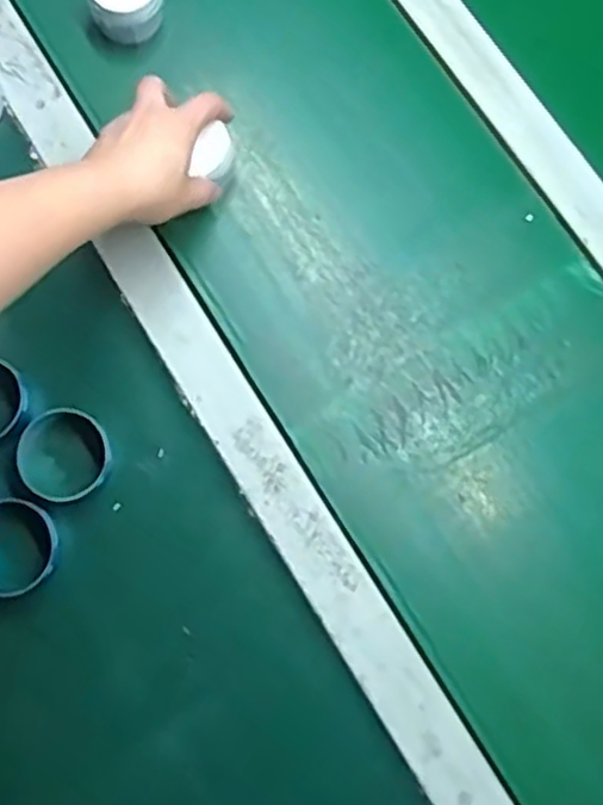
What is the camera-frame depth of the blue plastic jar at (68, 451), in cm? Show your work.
Edges: (61, 408), (61, 507)
Actual size across the view ≈ 7.8 cm
Apparent size = 507 - 408 = 99 px
Focal length ≈ 810 px
Depth = focal length * actual size / apparent size = 810 * 7.8 / 99 = 63.8 cm
